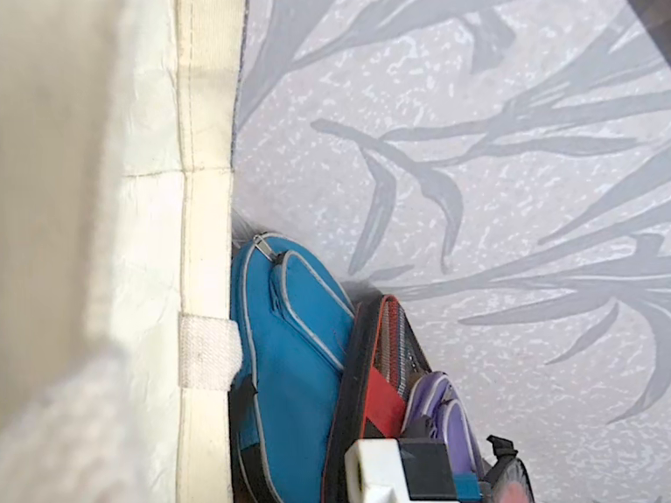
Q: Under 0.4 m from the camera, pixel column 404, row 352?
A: nope
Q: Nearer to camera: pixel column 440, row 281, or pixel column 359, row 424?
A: pixel column 359, row 424
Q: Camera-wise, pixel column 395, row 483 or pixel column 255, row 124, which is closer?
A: pixel column 395, row 483
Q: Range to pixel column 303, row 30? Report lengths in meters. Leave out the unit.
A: 0.53
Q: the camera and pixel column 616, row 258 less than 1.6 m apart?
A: yep
